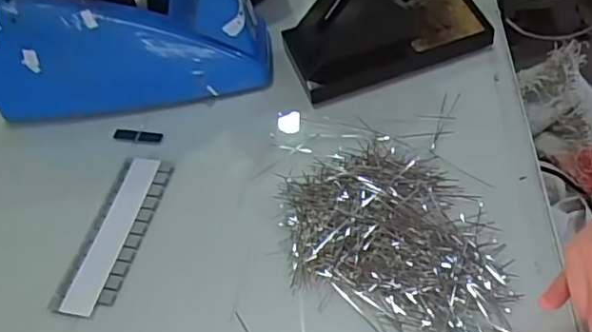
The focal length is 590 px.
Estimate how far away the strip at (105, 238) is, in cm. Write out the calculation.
Edge pixels: (154, 158), (75, 317)
True size ~ 12.3 cm
Size in pixels = sqrt((154 - 75)**2 + (317 - 158)**2) = 178 px
Depth = focal length * true size / size in pixels = 590 * 12.3 / 178 = 40.8 cm
